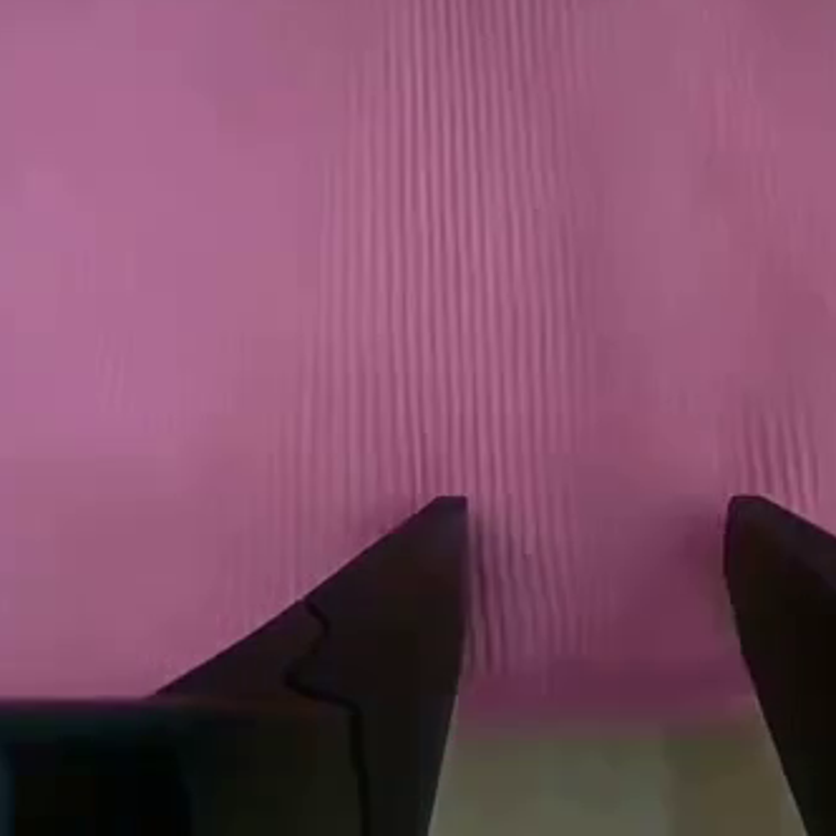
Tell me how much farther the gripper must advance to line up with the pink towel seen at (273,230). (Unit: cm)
3.5 centimeters

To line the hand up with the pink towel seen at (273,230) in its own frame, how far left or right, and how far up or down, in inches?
Left 2.1 inches / up 1.3 inches

